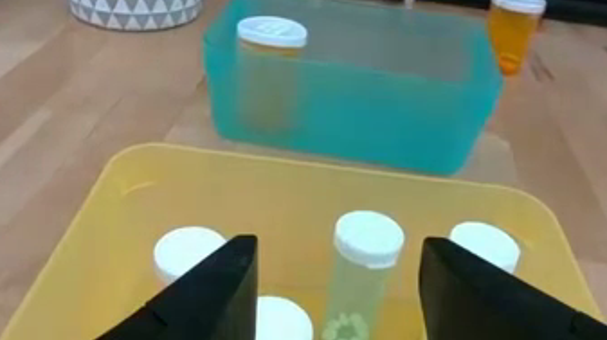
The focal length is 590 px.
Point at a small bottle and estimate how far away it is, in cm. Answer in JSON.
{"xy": [368, 232], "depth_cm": 22.7}
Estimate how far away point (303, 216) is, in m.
0.268
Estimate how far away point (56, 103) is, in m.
0.414
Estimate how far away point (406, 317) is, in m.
0.279
